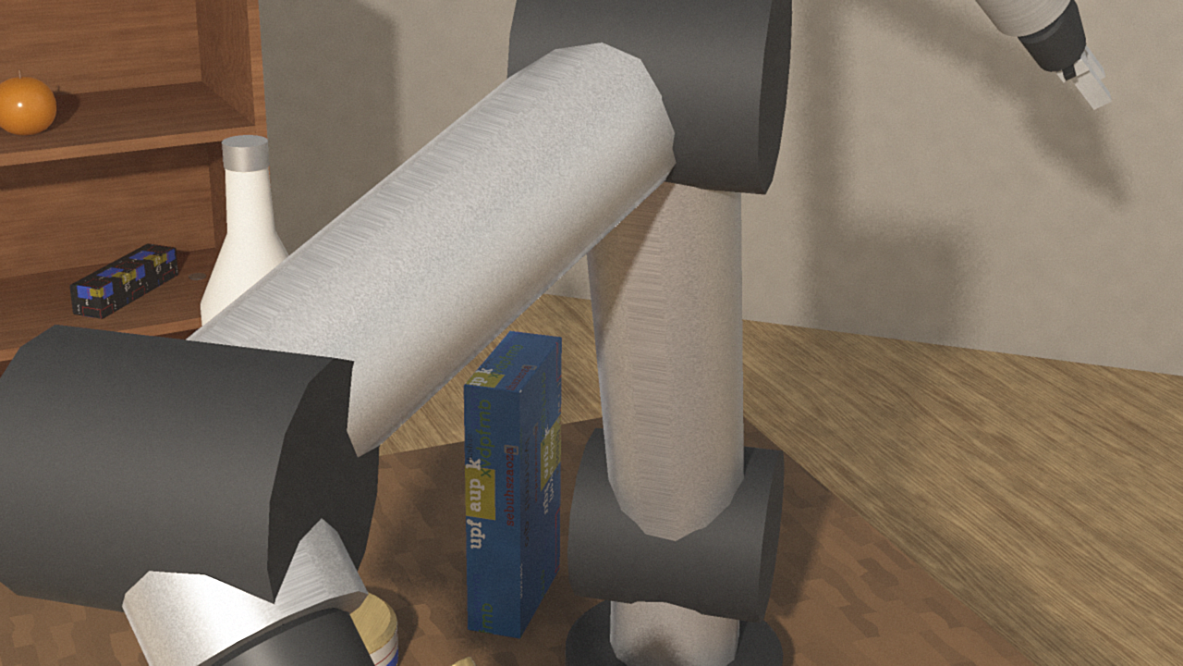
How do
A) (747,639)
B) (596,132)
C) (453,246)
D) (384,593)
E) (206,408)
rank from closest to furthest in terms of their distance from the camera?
(206,408) < (453,246) < (596,132) < (747,639) < (384,593)

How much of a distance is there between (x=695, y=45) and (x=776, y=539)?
1.307ft

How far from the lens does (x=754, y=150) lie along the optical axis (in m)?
0.68

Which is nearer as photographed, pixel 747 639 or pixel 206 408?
pixel 206 408

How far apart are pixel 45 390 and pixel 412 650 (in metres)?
0.52

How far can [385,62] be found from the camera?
3438 millimetres

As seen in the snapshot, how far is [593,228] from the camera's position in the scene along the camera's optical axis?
0.66 m

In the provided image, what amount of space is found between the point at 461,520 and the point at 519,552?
179 mm

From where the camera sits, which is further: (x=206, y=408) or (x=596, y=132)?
(x=596, y=132)

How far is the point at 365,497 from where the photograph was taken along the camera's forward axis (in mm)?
610

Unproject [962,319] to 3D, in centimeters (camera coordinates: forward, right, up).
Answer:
(325.9, 77.3, 2.8)

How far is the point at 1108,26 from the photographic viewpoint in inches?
116.63

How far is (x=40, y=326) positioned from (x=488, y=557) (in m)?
1.18

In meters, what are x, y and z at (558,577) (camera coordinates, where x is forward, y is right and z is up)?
(1.113, -0.023, -0.174)

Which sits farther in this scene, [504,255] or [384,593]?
[384,593]

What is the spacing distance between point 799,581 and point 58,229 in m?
1.42

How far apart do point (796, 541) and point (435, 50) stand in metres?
2.40

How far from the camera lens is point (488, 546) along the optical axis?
1020 millimetres

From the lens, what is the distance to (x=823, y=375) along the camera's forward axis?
3.14 m

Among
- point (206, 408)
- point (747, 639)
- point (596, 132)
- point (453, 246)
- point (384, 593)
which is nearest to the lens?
point (206, 408)

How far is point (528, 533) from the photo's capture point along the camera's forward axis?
40.50 inches

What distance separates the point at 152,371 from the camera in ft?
1.81

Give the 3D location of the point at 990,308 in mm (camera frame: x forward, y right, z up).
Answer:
(3233, 823, 51)
